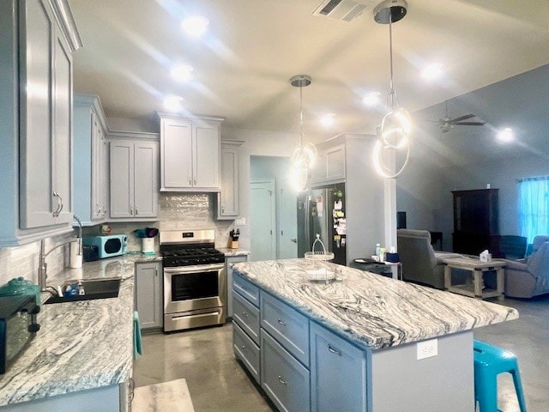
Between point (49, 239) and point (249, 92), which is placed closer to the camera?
point (49, 239)

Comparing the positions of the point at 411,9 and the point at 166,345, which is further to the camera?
the point at 166,345

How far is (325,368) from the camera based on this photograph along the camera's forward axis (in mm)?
1674

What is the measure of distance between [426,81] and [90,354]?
339 centimetres

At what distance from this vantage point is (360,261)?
13.5ft

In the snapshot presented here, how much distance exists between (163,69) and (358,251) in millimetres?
3036

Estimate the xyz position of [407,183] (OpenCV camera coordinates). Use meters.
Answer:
(3.76, -0.65, 9.38)

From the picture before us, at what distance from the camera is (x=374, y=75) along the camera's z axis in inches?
120

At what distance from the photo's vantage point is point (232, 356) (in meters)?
3.28

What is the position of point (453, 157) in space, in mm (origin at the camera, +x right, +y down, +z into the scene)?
(4702, -1274, 8688)

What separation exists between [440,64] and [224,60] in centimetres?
182

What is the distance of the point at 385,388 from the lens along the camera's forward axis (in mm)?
1403

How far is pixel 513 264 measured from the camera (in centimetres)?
521

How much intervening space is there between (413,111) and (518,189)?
5430mm

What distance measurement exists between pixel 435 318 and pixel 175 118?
12.0 ft

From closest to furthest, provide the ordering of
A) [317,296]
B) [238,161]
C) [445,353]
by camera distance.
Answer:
[445,353], [317,296], [238,161]

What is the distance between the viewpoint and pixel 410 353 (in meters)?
1.45

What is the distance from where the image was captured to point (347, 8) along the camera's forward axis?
6.53ft

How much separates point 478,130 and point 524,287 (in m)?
3.51

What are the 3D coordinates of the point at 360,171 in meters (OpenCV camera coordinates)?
(1.12, -0.45, 4.31)

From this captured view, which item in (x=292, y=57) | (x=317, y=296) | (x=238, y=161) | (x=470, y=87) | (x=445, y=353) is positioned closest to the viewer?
(x=445, y=353)

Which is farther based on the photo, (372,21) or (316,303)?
(372,21)

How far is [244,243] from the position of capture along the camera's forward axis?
16.0ft
